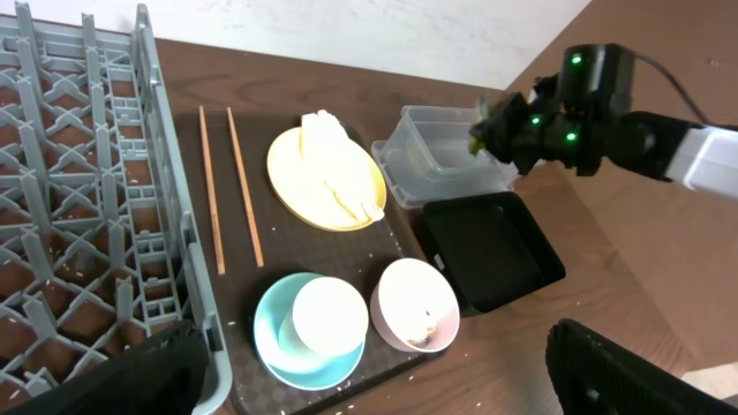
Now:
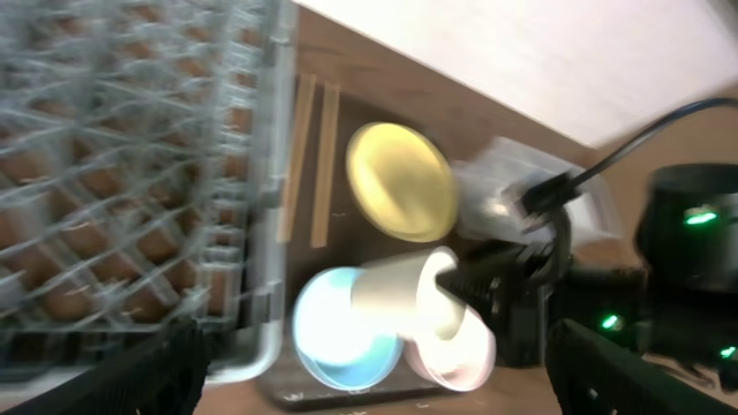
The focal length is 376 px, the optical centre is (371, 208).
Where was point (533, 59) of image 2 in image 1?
[416, 24]
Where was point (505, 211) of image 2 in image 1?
[437, 170]
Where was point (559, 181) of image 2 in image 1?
moved
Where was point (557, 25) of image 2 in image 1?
out of view
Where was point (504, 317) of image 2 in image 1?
moved
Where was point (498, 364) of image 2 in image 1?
[468, 315]
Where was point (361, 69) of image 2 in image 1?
[254, 84]
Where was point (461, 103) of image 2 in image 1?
[365, 86]
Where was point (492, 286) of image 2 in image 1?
moved
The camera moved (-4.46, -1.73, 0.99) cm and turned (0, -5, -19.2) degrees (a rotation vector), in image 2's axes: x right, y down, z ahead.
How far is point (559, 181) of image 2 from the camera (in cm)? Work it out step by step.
In image 1: it moved, so can't triangulate
Depth ≈ 26.4 cm
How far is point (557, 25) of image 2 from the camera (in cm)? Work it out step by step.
In image 1: out of view, so can't triangulate
Depth ≈ 65.1 cm
